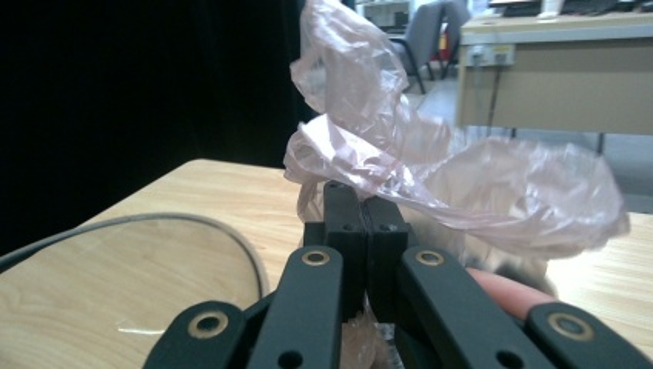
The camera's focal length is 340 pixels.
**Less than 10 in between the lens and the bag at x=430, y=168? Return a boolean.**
True

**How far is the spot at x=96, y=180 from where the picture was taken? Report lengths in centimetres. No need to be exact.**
110

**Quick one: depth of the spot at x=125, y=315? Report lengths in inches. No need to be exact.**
13

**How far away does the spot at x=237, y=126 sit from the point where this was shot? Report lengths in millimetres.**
1510

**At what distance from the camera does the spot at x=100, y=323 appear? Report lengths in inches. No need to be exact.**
13

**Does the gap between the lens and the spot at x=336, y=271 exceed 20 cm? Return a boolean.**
False

